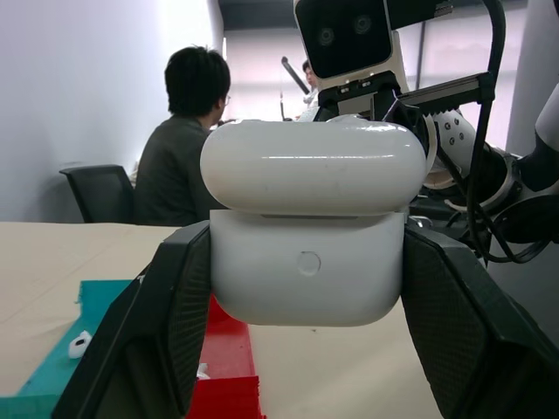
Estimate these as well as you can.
I'd like the distance from the camera to point (507, 226). Answer in a sentence. Seen from the camera, point (507, 226) lies at a depth of 30.3 cm.
Range to point (360, 202)? Answer in a sentence. By my estimate, point (360, 202) is 7.9 cm from the camera.
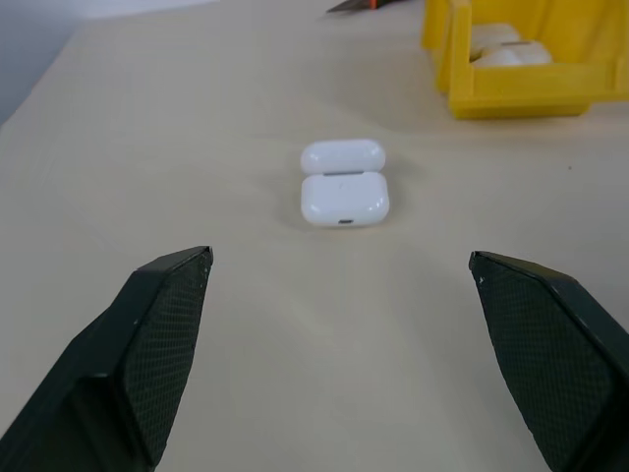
I'd like the distance from the camera to point (143, 369). Answer in a sentence. Seen from the camera, point (143, 369) lies at a depth of 6.3 cm.
Range to point (460, 91)? Answer in a sentence. By my estimate, point (460, 91) is 25.9 cm from the camera.
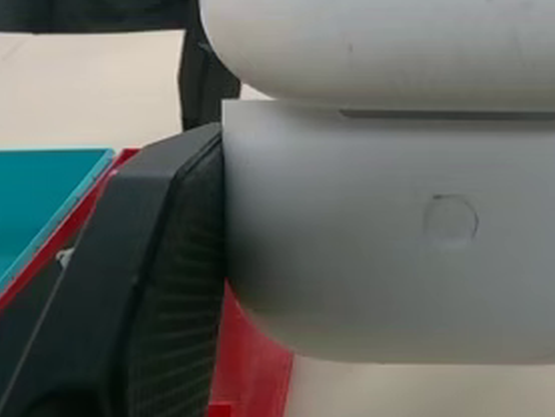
I'd like the distance from the camera to point (409, 281). Answer in a sentence. Seen from the camera, point (409, 281) lies at a depth of 8.6 cm.
Range to point (431, 197)? Answer in a sentence. By my estimate, point (431, 197) is 8.4 cm from the camera.
